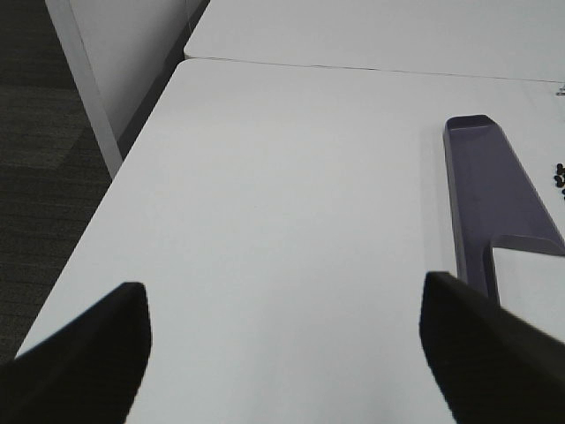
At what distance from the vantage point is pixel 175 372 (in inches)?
13.81

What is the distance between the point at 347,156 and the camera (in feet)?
1.688

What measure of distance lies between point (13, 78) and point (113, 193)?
1654 millimetres

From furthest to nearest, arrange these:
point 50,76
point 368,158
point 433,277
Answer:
point 50,76, point 368,158, point 433,277

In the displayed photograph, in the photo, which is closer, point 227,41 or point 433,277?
point 433,277

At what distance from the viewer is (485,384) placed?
0.089 m

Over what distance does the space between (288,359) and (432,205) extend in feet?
0.743

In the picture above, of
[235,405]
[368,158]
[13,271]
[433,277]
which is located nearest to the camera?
[433,277]

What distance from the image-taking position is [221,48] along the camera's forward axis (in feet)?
2.188

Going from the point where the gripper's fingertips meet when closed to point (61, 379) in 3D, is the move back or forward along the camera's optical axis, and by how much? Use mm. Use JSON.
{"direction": "back", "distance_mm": 46}

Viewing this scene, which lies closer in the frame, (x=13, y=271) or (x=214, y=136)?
(x=214, y=136)

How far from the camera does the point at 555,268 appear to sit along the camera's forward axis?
1.372 feet

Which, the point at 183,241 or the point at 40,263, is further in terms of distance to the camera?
the point at 40,263

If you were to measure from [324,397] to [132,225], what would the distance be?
9.73 inches

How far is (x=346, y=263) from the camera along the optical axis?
41.8cm

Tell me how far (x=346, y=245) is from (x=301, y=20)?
0.445 m

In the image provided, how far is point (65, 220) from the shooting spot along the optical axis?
51.59 inches

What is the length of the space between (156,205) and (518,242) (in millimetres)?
371

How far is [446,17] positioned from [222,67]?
0.390 metres

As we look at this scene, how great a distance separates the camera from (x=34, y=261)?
121.8 cm

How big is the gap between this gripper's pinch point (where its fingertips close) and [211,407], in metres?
0.256

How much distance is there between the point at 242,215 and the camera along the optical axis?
1.495 feet

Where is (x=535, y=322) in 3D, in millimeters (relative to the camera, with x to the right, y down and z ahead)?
(221, 113, 382)

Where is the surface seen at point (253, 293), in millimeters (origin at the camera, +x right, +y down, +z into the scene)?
(-24, 92, 397)

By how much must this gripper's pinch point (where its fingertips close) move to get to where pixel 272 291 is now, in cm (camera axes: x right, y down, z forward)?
(-0.8, 5.8, 27.7)

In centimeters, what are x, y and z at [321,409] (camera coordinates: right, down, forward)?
(3.1, 16.5, 33.3)

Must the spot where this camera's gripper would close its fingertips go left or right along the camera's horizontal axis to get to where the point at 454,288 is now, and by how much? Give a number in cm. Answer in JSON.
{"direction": "right", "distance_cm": 4.2}
